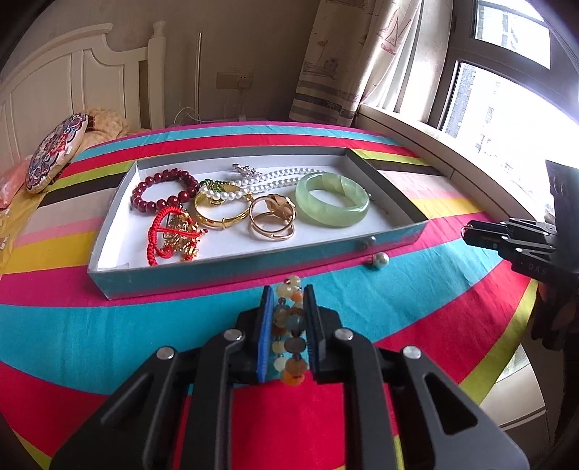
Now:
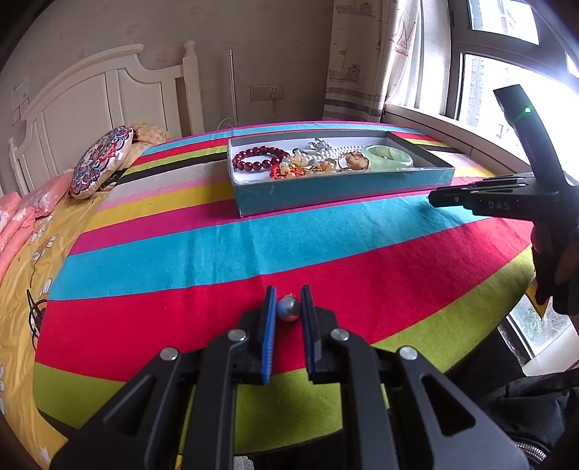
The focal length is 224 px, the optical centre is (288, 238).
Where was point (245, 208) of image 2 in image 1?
[109, 292]
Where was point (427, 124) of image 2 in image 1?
[405, 134]
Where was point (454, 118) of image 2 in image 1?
[437, 127]
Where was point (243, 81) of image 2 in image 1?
[210, 67]
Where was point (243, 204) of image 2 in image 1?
[105, 289]
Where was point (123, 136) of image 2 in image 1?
[75, 126]
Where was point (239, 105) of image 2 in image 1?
[202, 92]
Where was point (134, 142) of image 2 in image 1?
[88, 131]
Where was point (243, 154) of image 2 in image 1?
[149, 181]
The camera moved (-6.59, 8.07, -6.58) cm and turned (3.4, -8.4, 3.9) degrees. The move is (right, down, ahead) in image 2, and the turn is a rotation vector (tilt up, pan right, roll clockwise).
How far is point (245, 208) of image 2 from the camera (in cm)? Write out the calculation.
Match in image 1: (109, 292)
Lens distortion: too large to triangulate
Estimated depth ≈ 19.6 cm
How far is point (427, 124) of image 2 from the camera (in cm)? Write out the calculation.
Match in image 1: (405, 134)
Lens distortion: too large to triangulate
Estimated depth ≈ 54.9 cm
